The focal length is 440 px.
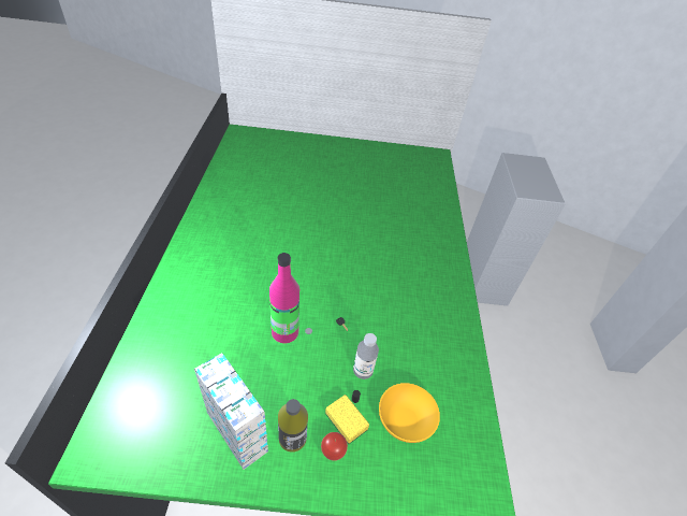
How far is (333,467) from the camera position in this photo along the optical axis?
1005 mm

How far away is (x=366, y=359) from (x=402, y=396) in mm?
137

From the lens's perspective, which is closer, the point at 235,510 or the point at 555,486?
the point at 235,510

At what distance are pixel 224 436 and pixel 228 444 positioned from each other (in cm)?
2.5

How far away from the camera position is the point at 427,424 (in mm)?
1080

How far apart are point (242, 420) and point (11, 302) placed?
2138mm

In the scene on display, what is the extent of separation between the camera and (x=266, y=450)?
1007mm

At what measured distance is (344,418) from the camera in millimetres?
1052

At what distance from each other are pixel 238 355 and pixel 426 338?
52.7cm

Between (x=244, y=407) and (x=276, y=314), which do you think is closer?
(x=244, y=407)

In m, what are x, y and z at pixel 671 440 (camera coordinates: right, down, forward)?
(1.559, 0.865, 2.107)

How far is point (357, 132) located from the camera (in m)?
1.98

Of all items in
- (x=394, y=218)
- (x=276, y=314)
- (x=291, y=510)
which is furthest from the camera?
(x=394, y=218)

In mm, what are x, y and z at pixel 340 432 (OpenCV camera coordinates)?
(-6, 413, 1051)

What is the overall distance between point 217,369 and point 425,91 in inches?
55.74

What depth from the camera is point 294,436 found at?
3.149 feet

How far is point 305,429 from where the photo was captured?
97.0 centimetres

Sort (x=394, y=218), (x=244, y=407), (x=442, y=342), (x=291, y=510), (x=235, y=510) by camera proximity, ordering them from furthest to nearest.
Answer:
(x=235, y=510) > (x=394, y=218) > (x=442, y=342) > (x=291, y=510) > (x=244, y=407)

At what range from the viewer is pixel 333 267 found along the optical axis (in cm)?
143.5

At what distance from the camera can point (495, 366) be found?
2309mm

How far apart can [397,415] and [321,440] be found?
0.649 ft

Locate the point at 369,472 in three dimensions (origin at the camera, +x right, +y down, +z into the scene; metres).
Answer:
(0.060, 0.485, 1.003)

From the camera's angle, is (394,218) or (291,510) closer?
(291,510)
